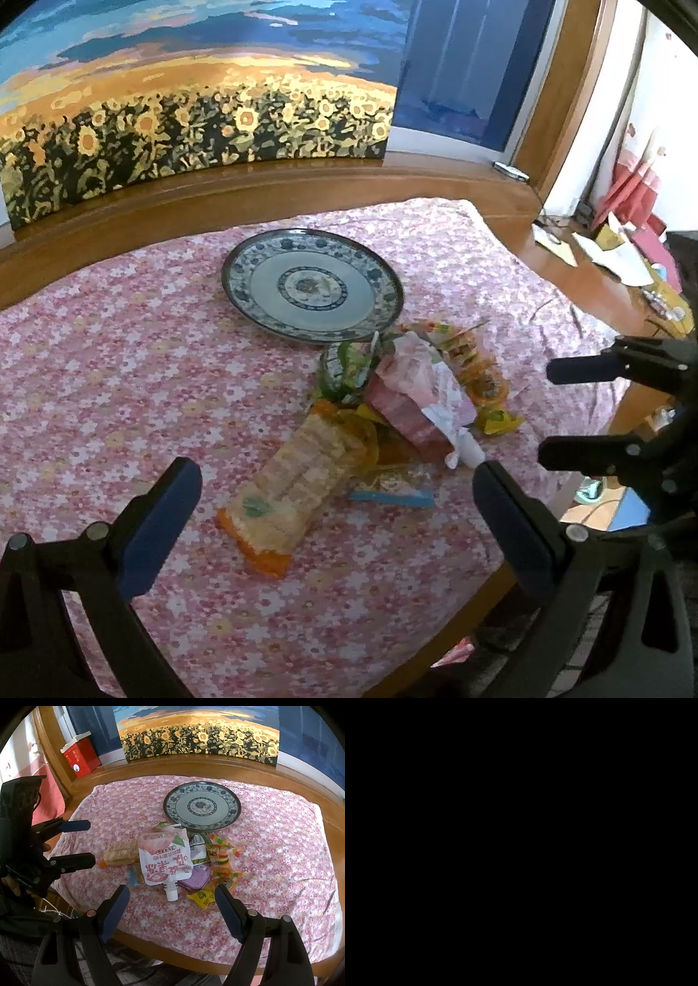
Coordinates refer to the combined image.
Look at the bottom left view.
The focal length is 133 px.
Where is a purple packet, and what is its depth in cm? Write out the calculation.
Pixel: (197, 876)
Edge pixels: (186, 888), (209, 866)
Apparent size = √((209 − 186)² + (888 − 866)²) = 32 px
Real size ≈ 4.8 cm
Distance = focal length × real size ÷ apparent size = 133 × 4.8 ÷ 32 = 19.9 cm
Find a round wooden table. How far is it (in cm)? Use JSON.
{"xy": [215, 766], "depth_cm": 28.6}
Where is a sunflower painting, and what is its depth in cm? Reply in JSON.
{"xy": [198, 738], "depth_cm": 26.3}
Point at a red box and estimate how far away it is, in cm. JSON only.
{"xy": [81, 757], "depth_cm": 37.6}
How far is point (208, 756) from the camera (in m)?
0.29
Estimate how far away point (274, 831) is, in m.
0.22
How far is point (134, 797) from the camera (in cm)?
35.3
